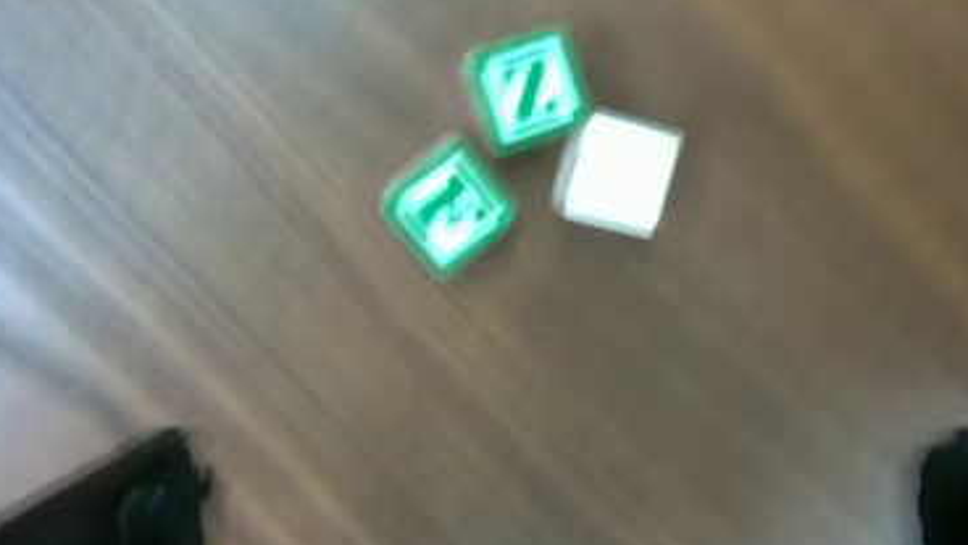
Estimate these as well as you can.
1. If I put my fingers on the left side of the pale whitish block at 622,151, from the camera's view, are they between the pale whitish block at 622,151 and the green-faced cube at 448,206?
yes
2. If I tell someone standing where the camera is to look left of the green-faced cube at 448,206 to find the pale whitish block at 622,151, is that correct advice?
no
